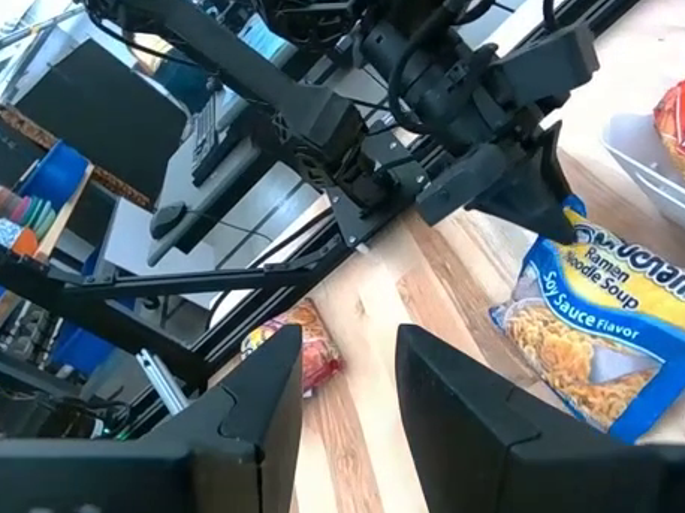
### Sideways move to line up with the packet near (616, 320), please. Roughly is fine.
About 18 centimetres right.

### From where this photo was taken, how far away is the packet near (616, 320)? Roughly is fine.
The packet near (616, 320) sits about 29 centimetres away.

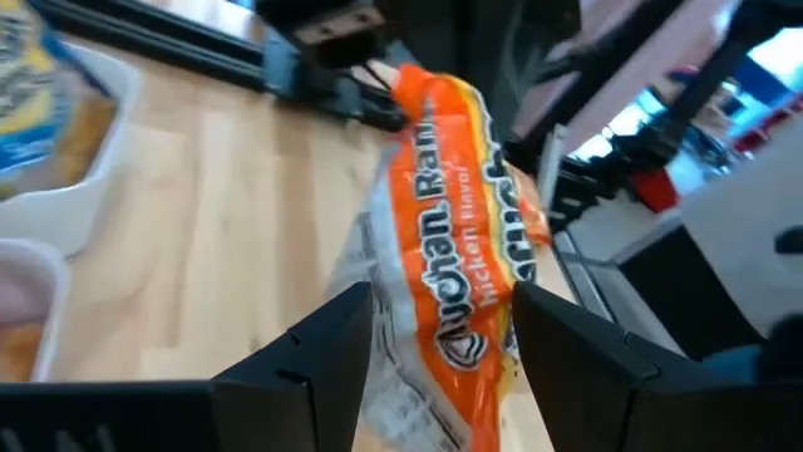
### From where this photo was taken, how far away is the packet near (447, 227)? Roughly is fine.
The packet near (447, 227) sits about 11 centimetres away.

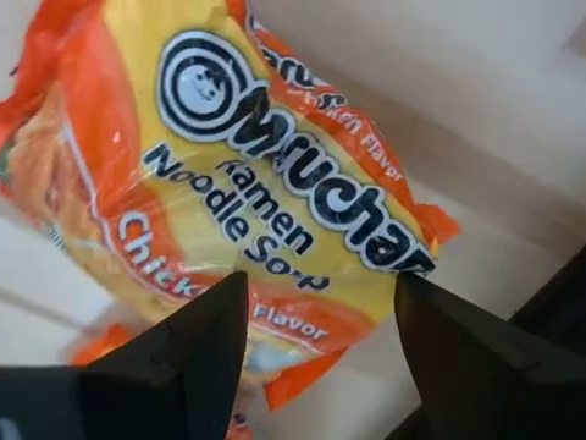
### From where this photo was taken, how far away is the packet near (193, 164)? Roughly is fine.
The packet near (193, 164) sits about 10 centimetres away.

